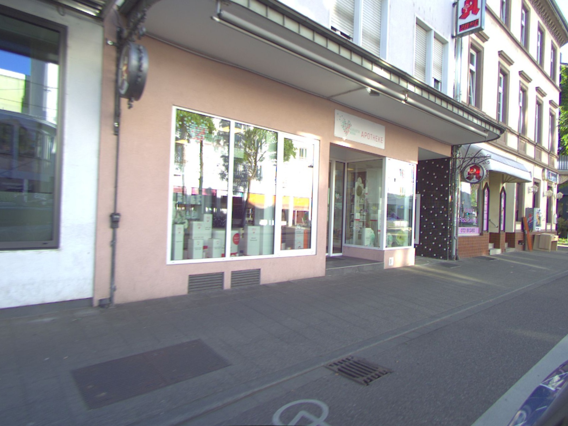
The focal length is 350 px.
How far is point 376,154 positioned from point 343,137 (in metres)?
1.83

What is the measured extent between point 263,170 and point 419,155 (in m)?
5.38

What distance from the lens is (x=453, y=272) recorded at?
896 cm

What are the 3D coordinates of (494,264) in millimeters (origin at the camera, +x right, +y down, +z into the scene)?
(6216, 1469, 10731)

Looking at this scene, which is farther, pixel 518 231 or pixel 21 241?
pixel 518 231

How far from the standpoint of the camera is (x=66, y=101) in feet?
13.4

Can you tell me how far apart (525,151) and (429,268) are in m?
10.6

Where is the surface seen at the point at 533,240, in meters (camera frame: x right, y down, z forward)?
(11.36, 1.20, 16.65)

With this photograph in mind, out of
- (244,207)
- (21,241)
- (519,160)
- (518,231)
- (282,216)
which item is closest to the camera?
(21,241)

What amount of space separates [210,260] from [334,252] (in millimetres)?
4721

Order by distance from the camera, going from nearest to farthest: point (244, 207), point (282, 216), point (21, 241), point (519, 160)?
point (21, 241), point (244, 207), point (282, 216), point (519, 160)

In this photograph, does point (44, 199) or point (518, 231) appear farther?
point (518, 231)

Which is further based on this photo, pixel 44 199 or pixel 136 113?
pixel 136 113

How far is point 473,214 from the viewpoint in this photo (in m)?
13.3

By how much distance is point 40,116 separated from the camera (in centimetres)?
428

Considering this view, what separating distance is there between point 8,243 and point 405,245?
8.51 meters

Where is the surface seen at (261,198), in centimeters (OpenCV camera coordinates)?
(-42, -25, 642)

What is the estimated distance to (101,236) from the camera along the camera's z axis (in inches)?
174

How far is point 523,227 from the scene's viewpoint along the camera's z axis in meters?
16.5

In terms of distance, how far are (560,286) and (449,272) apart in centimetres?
221

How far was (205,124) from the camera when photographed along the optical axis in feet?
17.7

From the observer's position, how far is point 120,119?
14.5 ft

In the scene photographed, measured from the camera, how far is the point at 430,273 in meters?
8.65
